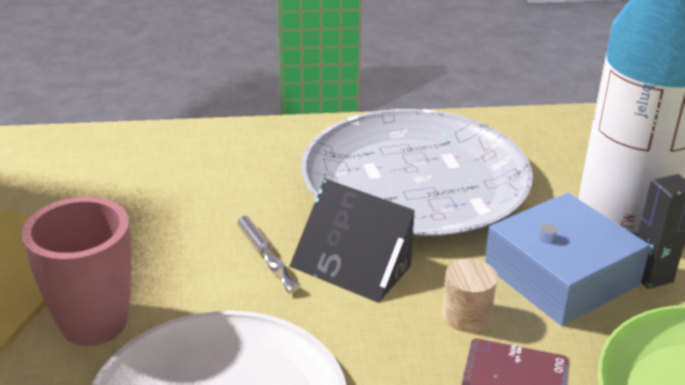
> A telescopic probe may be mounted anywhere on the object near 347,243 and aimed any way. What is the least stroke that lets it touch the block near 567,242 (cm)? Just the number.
4.6
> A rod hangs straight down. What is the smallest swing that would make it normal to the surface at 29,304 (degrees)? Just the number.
1
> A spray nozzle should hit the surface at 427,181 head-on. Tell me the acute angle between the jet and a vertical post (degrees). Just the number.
0
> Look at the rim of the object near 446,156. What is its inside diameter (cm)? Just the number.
15.4
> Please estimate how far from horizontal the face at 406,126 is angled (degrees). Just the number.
29
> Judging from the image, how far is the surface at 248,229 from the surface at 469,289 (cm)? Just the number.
15.5
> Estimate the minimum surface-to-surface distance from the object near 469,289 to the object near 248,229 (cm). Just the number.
8.5
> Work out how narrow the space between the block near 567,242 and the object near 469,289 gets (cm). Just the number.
2.5
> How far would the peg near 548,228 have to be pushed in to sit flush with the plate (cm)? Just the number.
0.8
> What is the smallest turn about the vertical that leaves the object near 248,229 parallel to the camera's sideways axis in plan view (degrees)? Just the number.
62
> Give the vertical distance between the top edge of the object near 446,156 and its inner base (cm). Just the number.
1.3
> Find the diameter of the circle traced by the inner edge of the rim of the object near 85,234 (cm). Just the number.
4.6
